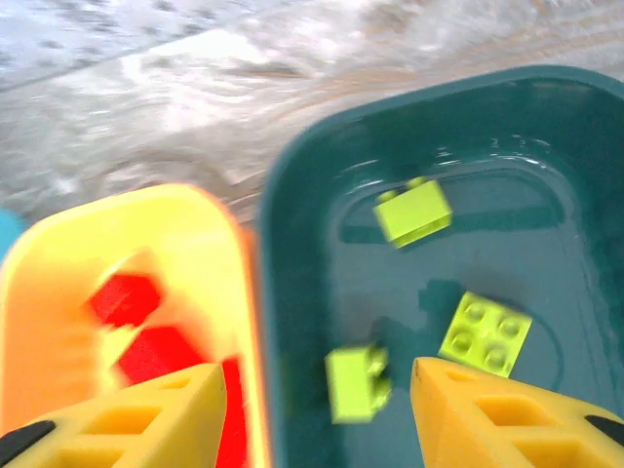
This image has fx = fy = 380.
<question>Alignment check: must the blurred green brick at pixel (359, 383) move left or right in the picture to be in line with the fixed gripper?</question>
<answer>Left.</answer>
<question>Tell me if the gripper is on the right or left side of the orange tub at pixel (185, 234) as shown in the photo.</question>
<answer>Right.</answer>
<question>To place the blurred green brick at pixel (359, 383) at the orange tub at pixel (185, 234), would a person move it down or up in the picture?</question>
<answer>Up.</answer>
